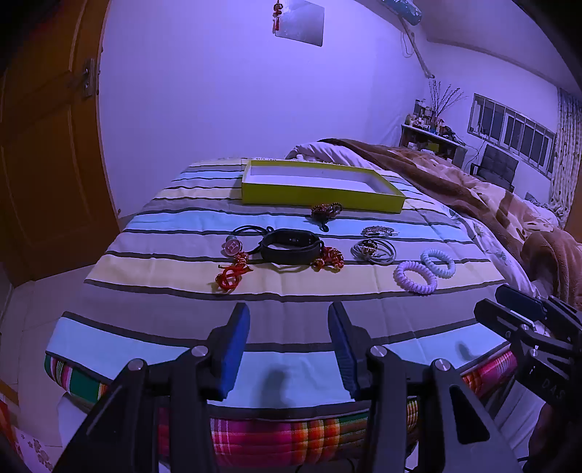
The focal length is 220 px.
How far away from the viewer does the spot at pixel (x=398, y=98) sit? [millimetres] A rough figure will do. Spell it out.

one thousand seven hundred forty-six millimetres

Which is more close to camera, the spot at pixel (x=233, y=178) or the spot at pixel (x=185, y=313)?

the spot at pixel (x=185, y=313)

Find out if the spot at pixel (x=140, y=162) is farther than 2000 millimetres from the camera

nope

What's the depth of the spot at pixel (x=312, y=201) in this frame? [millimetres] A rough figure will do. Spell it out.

three hundred thirty-nine millimetres

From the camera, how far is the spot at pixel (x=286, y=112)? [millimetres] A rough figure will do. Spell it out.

one thousand three hundred twenty-six millimetres

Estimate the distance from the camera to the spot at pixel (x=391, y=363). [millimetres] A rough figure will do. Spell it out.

sixty-nine millimetres

